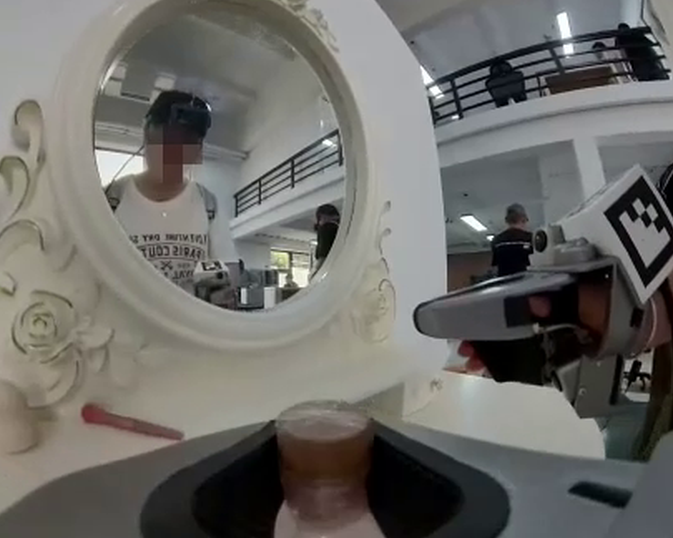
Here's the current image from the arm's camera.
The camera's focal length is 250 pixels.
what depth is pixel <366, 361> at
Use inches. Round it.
roughly 18 inches
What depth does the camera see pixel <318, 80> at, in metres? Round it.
roughly 0.49 metres
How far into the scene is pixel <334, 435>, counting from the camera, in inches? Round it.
roughly 3 inches
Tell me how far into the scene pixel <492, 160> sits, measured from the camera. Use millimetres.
roughly 2592 millimetres
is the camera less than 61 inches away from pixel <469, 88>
no
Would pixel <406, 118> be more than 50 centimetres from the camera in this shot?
yes
